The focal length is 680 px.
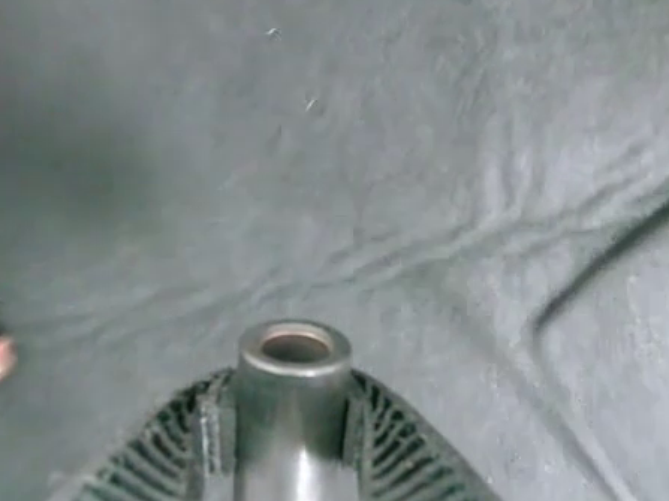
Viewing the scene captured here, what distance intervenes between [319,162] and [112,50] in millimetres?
70

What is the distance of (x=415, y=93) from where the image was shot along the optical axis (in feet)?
0.664

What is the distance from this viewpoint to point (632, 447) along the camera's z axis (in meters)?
0.219

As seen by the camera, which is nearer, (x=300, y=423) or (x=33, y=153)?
(x=300, y=423)

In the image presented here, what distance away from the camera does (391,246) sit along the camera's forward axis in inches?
8.22

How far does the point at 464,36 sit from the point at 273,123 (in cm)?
6.0

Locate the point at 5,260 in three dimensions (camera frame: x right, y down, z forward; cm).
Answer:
(-10.7, 0.3, 21.6)

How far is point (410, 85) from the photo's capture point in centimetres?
20.2

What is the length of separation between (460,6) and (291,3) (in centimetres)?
4.8

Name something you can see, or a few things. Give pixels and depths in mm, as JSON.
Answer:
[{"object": "dark cylindrical metal sleeve", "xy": [292, 443], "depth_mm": 115}]

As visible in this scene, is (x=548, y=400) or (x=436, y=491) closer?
(x=436, y=491)

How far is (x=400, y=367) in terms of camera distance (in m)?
0.216

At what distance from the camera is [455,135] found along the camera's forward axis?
0.203 m

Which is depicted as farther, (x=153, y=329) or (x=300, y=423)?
(x=153, y=329)

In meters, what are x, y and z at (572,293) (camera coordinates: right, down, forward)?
(0.072, 0.013, 0.210)

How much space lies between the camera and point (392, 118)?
0.669 ft

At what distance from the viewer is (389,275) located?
211 millimetres

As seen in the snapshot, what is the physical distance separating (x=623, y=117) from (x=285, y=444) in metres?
0.143
